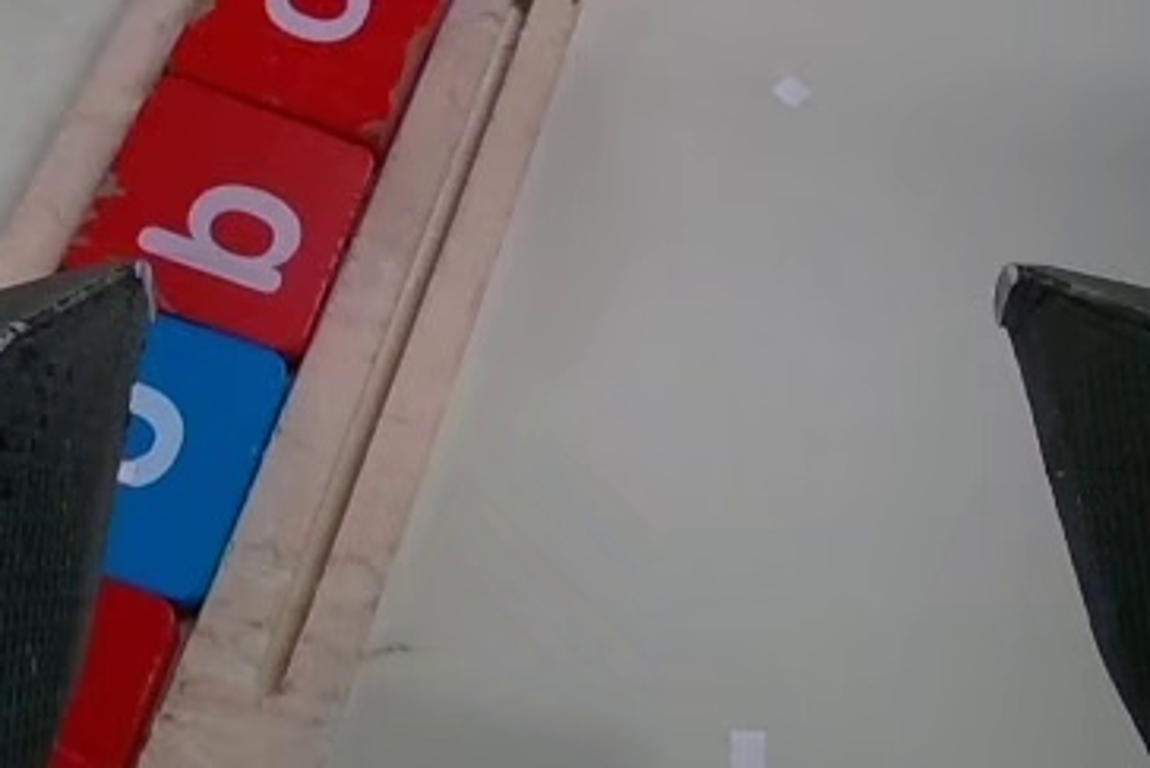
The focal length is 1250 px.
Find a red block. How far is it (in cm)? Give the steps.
Pixel: (235, 197)
Edge pixels: (114, 169), (340, 259)
Apparent span = sqrt((340 - 114)^2 + (259 - 169)^2) = 243 px
Actual span: about 3.1 cm
Distance = focal length * actual span / apparent span = 1250 * 3.1 / 243 = 15.9 cm
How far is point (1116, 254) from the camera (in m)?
0.18
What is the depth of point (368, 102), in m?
0.17
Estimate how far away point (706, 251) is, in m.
0.17
